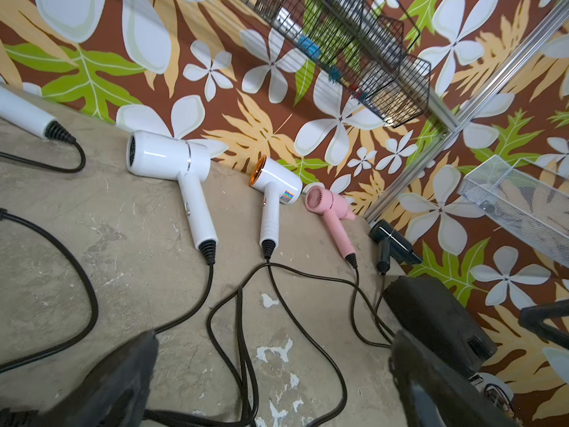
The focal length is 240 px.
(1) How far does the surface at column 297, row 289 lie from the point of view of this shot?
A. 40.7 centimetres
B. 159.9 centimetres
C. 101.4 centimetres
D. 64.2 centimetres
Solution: A. 40.7 centimetres
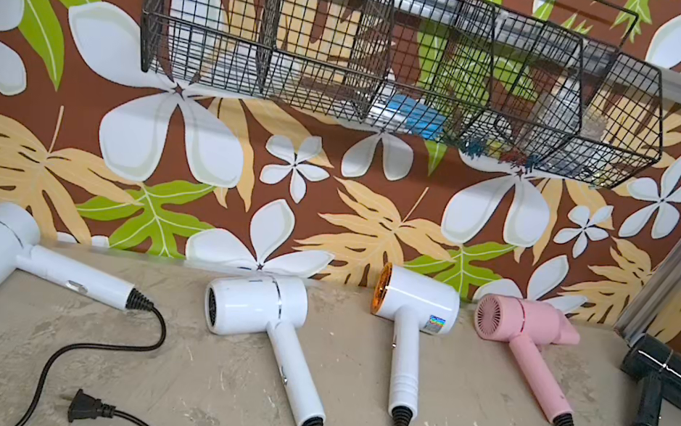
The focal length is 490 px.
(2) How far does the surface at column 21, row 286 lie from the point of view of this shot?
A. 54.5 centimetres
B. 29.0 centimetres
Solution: A. 54.5 centimetres
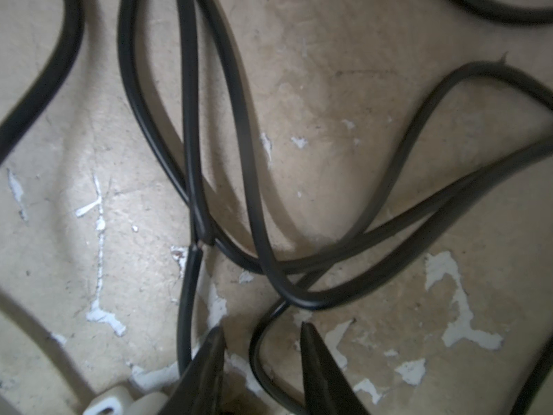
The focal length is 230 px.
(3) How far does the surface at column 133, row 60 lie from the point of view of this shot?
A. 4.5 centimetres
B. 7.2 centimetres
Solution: B. 7.2 centimetres
